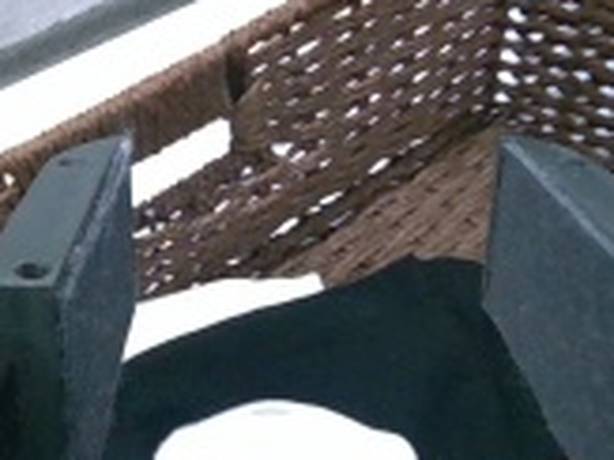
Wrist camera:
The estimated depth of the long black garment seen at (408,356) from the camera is 287 mm.
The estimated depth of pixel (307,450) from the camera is 257 mm.
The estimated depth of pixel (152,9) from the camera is 1543 mm.
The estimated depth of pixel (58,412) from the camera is 72 mm.
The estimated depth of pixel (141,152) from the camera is 265 mm.
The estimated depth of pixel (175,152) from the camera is 282 mm.
